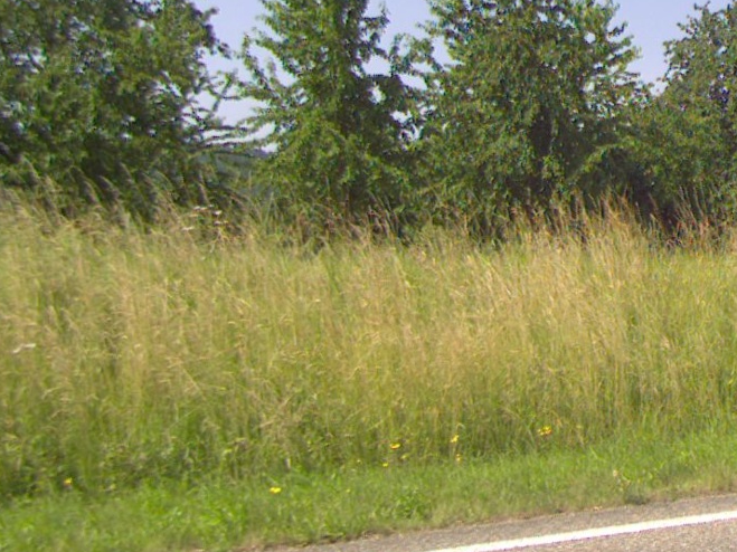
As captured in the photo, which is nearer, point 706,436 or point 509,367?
point 706,436

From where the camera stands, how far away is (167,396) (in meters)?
8.04

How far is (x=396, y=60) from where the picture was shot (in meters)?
24.4

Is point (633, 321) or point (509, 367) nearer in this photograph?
point (509, 367)

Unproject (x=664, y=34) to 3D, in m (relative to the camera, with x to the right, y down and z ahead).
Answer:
(11.82, -9.44, 42.98)

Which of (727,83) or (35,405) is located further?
(727,83)

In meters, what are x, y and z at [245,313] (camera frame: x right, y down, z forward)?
(-0.94, 0.28, 9.42)

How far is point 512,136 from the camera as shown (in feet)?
87.1

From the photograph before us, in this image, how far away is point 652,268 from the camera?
11.0m

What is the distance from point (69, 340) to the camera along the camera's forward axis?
836 cm

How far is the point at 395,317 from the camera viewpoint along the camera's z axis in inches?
323

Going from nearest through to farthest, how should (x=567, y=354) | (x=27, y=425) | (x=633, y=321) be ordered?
1. (x=27, y=425)
2. (x=567, y=354)
3. (x=633, y=321)

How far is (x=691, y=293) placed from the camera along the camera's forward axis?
436 inches

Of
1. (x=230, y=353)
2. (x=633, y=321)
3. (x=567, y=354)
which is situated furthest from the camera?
(x=633, y=321)

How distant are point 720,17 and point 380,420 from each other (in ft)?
127

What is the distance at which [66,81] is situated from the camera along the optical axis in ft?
75.7

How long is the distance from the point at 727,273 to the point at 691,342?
3.03 meters

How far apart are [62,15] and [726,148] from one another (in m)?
20.4

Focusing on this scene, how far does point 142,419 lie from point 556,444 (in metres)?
2.84

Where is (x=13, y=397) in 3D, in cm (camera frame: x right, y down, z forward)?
(-213, 72, 768)

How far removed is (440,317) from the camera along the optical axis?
968 cm

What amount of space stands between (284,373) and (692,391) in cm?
333

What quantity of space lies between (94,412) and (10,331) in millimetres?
779
